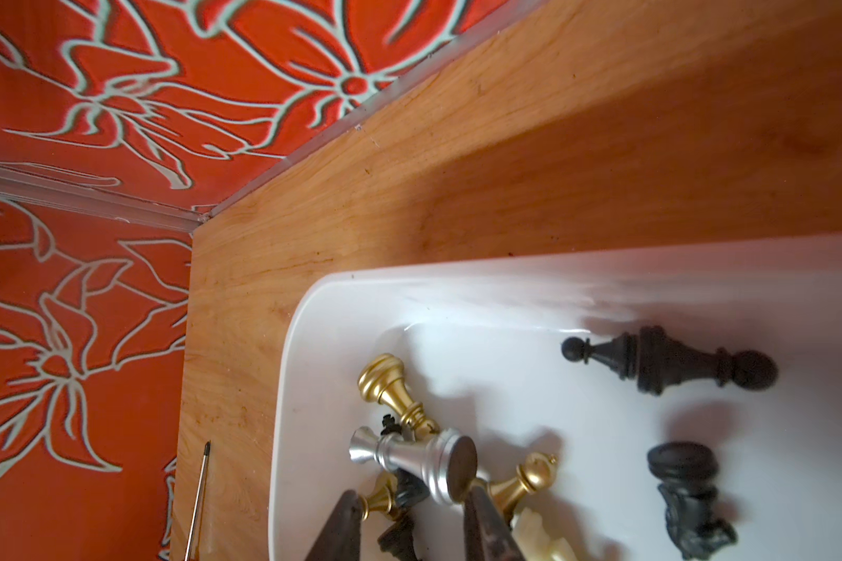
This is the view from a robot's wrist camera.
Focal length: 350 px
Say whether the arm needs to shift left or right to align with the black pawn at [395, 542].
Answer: Left
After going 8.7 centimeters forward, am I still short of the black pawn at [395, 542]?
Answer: No
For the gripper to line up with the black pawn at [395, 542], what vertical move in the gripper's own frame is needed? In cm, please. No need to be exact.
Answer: 10 centimeters down
